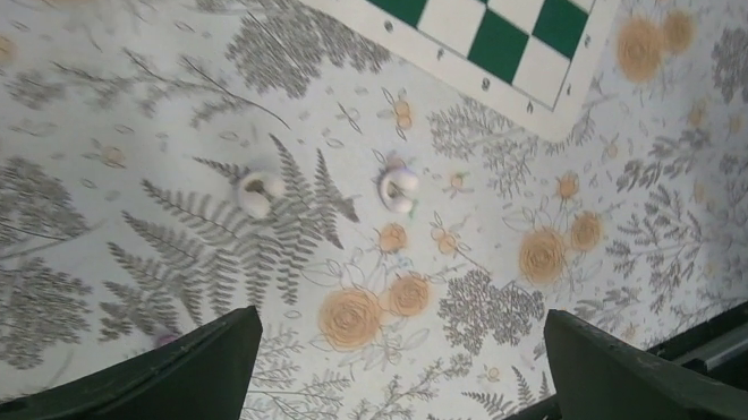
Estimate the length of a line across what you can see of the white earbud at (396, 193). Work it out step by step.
Physical size ~ 2.8 cm
Opposite edges: (393, 210), (402, 166)
Size in pixels = sqrt((402 - 393)**2 + (210 - 166)**2) = 45 px
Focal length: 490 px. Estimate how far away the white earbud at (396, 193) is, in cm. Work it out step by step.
Depth = focal length * physical size / size in pixels = 490 * 2.8 / 45 = 30.5 cm
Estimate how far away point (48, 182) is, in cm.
24.1
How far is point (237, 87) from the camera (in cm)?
26.7
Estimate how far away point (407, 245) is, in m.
0.315
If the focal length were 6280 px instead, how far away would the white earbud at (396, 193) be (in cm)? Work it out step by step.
Depth = focal length * physical size / size in pixels = 6280 * 2.8 / 45 = 390.8 cm
